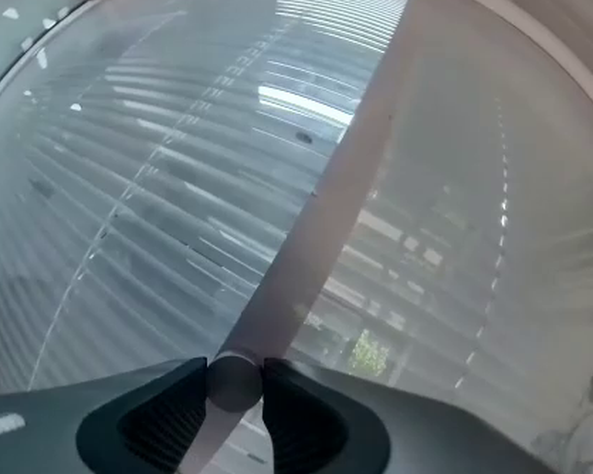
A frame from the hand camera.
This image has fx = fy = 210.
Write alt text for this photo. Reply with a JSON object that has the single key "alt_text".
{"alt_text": "Close view of a two-fingered gripper in front of a large, shiny, rounded surface covered in striped reflections."}
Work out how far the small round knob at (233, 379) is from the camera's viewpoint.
8.5 centimeters
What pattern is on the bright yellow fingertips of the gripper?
The gripper's fingertips are black rather than yellow, and they have ridges on them.
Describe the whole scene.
A gripper with two dark fingers reaches in from the bottom, with a small, dark, round piece between its tips. Behind it, a large, shiny, rounded surface fills most of the view and shows striped reflections that look like window blinds. A broad brownish band runs diagonally across it, and a patch of green shows towards the lower right.
